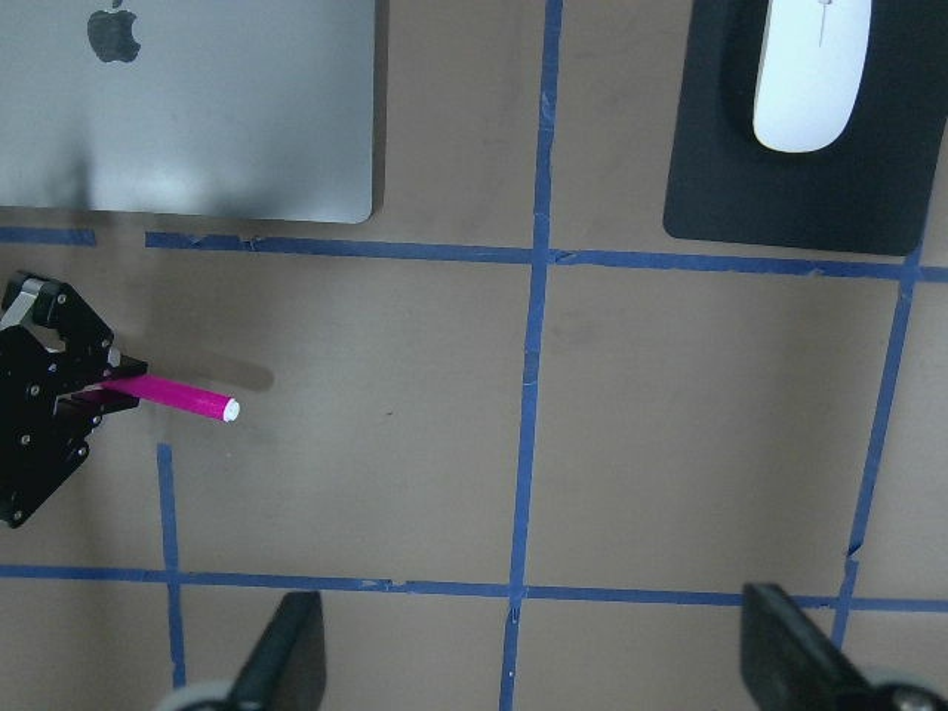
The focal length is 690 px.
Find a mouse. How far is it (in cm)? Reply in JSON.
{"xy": [815, 45], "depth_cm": 38.7}
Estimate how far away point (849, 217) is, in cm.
43.0
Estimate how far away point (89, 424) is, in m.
0.37
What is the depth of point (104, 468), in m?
0.47
